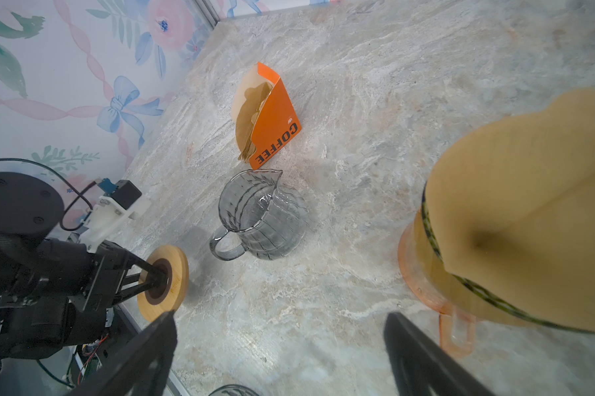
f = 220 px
If the photo were rotated a quarter turn clockwise, would the round wooden collar end up nearer the top or bottom?
top

If the round wooden collar were knocked straight sideways toward the closer of the photo's left and right edges, which edge would it head for, left or right?
left

